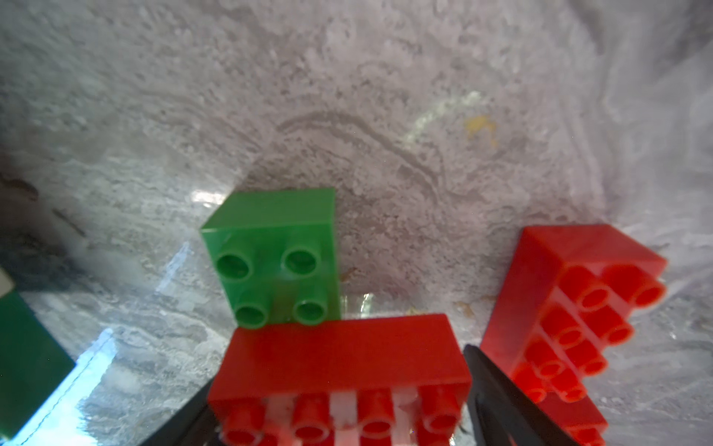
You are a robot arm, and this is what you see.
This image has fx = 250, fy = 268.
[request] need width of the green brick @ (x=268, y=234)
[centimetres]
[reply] 2.9 cm
